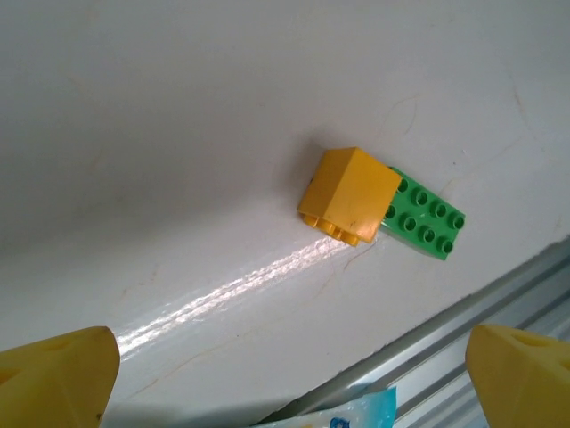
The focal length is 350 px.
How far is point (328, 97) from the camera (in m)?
0.192
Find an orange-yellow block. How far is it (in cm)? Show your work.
Pixel: (349, 195)
Edge pixels: (330, 234), (368, 155)
Size in the image = √((368 − 330)² + (234 − 155)²) = 88 px
Real size ≈ 4.3 cm
Distance from the camera = focal length × real size ÷ size in the image = 350 × 4.3 ÷ 88 = 17.1 cm
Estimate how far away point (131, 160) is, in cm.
16.1
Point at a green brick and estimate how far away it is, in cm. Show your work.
Pixel: (419, 216)
Edge pixels: (405, 241), (431, 191)
Size in the image = √((431 − 405)² + (241 − 191)²) = 56 px
Real size ≈ 3.2 cm
Distance from the camera = focal length × real size ÷ size in the image = 350 × 3.2 ÷ 56 = 20.0 cm
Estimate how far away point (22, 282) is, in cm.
15.2
